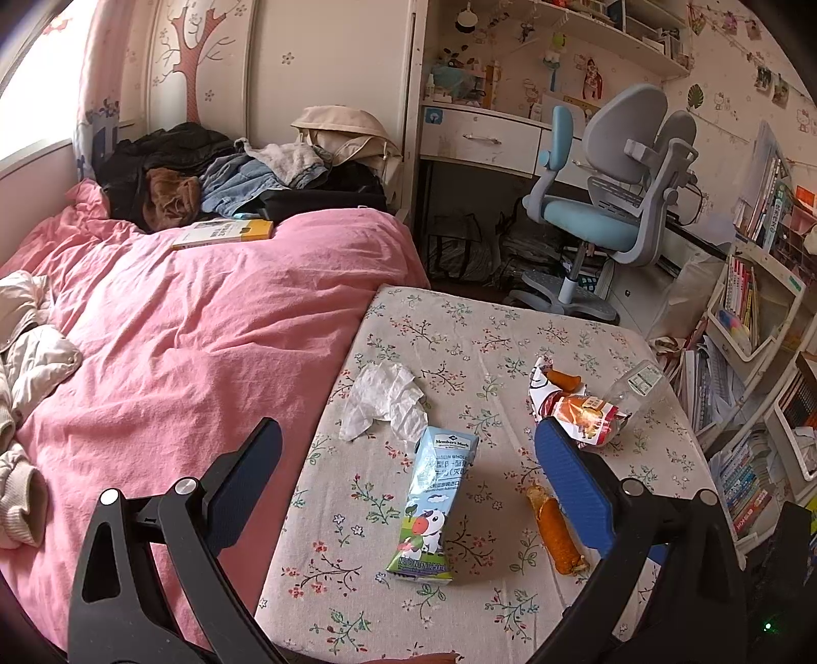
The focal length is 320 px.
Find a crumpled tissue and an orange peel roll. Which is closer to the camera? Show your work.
Crumpled tissue: pixel (385, 400), depth ≈ 31.1 cm
Orange peel roll: pixel (553, 527), depth ≈ 20.0 cm
Comparison: 20.0 < 31.1
Closer to the camera: orange peel roll
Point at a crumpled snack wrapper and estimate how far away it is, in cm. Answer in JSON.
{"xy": [579, 411], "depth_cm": 27.8}
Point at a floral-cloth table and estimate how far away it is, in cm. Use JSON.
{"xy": [510, 587], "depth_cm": 17.2}
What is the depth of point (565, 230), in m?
0.72
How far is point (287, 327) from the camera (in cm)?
34.4
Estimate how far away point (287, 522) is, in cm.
20.4
